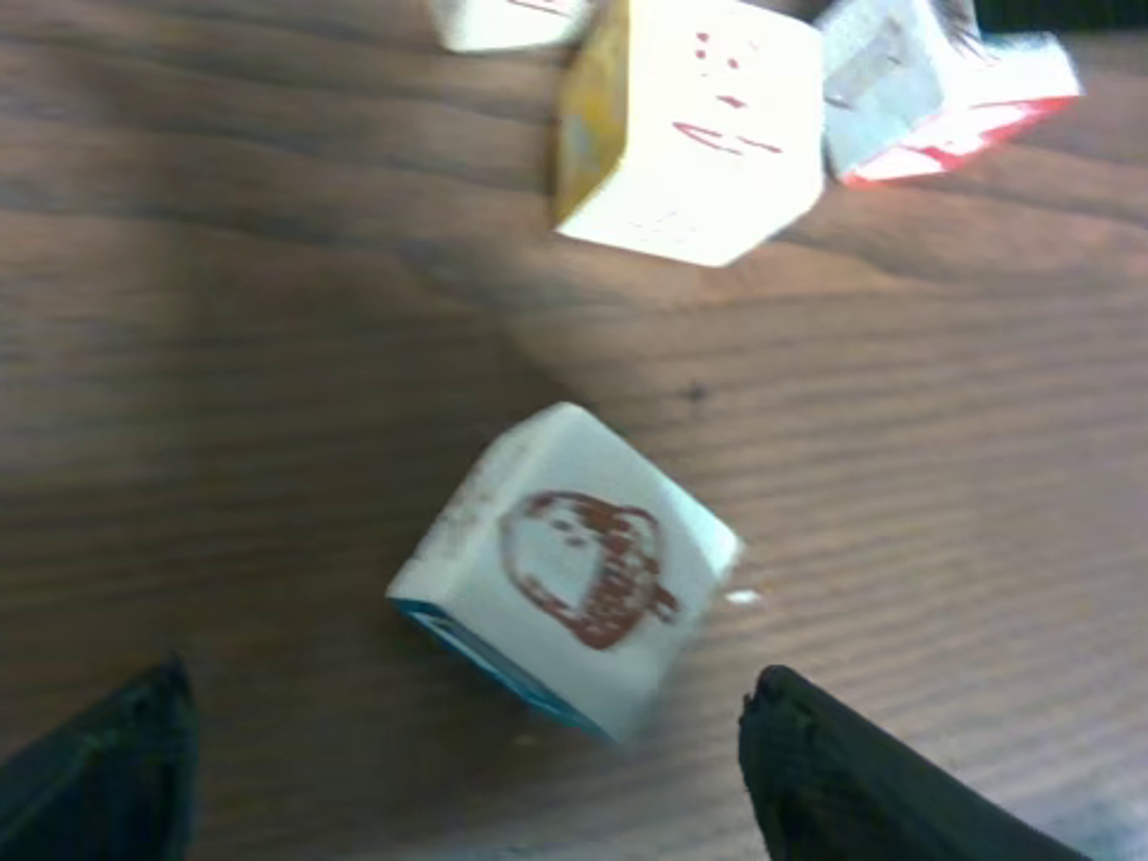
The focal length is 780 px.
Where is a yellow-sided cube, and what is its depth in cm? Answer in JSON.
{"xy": [692, 87], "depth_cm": 11.4}
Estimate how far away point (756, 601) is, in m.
0.134
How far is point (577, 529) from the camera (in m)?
0.096
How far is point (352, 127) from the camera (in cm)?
13.0
